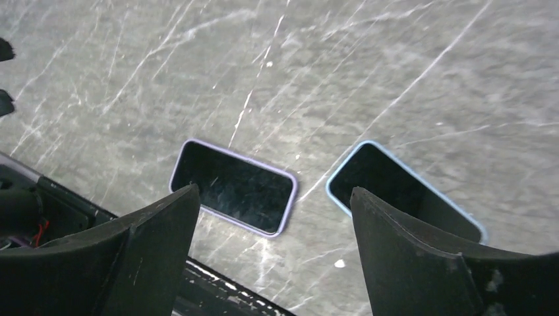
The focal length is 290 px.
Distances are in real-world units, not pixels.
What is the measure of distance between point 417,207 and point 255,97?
21.8 cm

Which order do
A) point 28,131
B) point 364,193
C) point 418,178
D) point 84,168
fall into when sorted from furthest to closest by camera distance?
point 28,131 → point 84,168 → point 418,178 → point 364,193

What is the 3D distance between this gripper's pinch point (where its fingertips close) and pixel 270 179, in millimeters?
178

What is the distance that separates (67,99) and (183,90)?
0.193m

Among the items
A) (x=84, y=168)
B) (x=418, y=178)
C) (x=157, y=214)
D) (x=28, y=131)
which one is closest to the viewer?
(x=157, y=214)

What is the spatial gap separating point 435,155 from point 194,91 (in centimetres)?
29.4

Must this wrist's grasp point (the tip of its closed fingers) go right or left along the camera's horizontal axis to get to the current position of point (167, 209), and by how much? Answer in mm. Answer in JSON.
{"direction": "left", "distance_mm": 40}

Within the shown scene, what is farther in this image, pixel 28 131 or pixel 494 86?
pixel 28 131

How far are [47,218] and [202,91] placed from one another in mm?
283

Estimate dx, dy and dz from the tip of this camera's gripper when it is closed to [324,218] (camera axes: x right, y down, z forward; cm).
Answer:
(5.0, 5.0, 16.7)

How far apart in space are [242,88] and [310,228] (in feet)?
0.613

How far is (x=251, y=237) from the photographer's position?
0.334m

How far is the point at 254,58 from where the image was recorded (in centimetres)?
35.3

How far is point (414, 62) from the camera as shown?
0.309 metres

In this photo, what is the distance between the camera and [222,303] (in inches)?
13.11

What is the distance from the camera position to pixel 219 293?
336mm

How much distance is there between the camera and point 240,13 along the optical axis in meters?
0.363

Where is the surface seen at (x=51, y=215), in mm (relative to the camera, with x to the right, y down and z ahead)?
(-325, 82, 393)

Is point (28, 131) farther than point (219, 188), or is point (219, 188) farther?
point (28, 131)

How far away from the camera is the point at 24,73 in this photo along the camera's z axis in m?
0.440

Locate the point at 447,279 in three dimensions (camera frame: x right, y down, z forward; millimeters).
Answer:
(35, 27, 61)

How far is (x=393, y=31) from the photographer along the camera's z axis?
31.7cm

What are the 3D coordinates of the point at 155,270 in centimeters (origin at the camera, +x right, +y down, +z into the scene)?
(-4.6, 4.1, 10.2)

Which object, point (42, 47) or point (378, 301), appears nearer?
point (378, 301)

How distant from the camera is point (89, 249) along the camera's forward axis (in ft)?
0.225

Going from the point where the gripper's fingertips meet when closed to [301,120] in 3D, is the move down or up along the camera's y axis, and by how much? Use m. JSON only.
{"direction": "up", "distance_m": 0.061}

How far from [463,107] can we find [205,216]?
0.314 m
